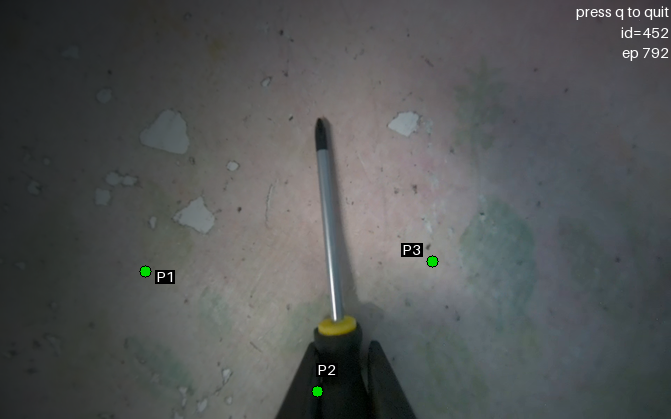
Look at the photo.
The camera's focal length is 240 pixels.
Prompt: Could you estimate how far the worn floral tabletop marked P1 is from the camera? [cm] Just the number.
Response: 9.7

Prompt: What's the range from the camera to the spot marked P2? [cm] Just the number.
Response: 7.6

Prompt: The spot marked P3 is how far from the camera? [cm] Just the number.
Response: 9.5

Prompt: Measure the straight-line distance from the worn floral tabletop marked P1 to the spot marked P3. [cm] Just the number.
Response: 11.8

